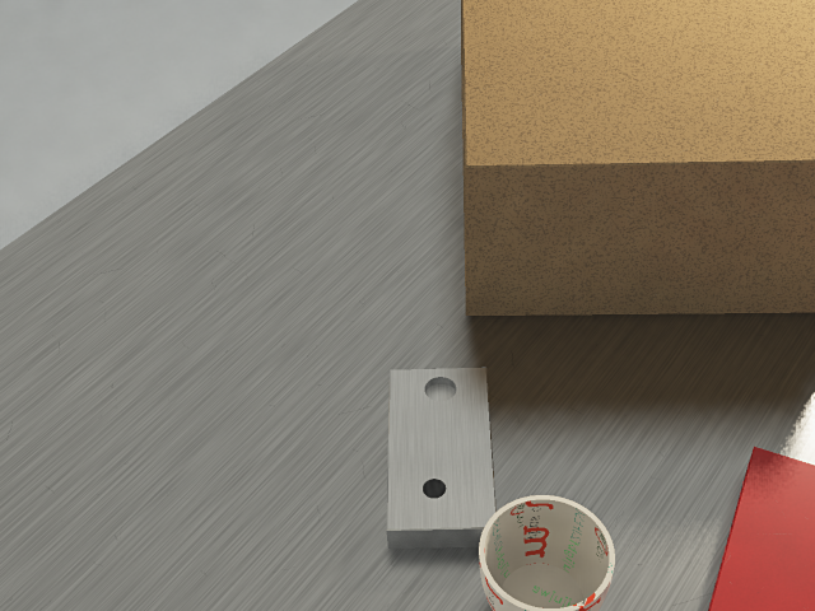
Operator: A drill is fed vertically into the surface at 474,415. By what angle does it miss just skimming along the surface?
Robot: 90 degrees
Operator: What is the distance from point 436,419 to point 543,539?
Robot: 7.6cm
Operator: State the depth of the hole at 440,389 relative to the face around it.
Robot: 0.4cm
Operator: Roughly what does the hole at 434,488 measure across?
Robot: 1.0cm
